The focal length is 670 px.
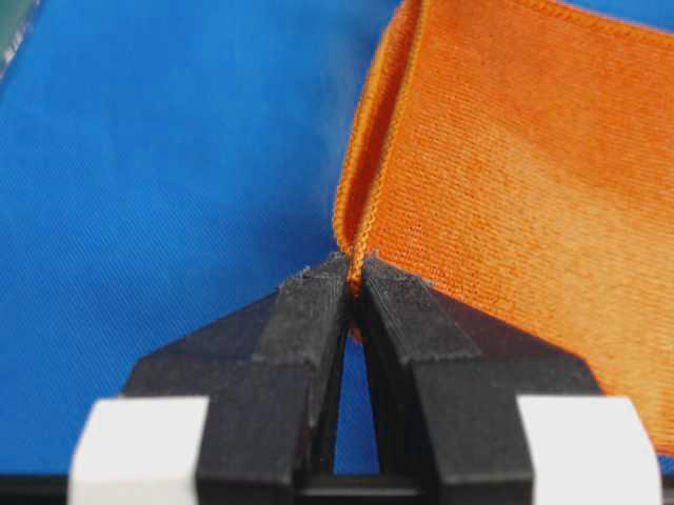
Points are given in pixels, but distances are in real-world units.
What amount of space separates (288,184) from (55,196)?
9.0 centimetres

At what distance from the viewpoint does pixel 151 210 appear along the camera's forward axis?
0.829 feet

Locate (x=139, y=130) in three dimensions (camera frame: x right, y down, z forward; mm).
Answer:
(-74, -47, 267)

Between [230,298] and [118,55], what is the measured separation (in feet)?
0.405

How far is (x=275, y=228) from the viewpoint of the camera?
9.47 inches

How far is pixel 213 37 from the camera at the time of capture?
0.281 m

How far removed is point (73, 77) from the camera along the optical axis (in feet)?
0.912

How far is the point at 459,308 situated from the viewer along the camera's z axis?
10.2 centimetres

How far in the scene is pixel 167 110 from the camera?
0.884ft

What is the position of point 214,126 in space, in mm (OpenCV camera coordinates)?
(-43, -48, 263)

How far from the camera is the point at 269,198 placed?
24.6 centimetres

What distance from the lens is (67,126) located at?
269 mm

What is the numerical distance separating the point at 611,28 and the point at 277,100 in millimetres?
124

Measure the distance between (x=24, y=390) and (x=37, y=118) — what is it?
11.2cm

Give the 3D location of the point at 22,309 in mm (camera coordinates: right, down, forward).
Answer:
(-107, 22, 237)

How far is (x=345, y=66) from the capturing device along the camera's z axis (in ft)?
0.861

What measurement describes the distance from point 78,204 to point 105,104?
47 mm
